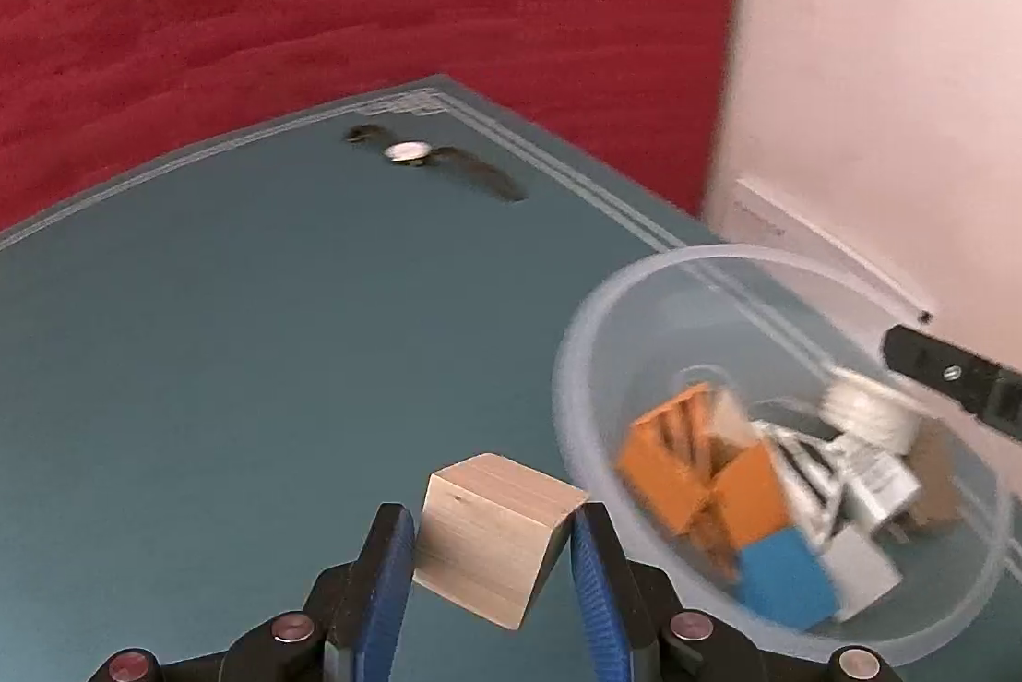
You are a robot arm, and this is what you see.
[request] Ignore everything else; how wide is the pale wooden block at (492, 532)? No need to be exact.
[reply] 1 in
[request] The pale wooden block at (492, 532) — depth? No need to be exact.
[reply] 4 in
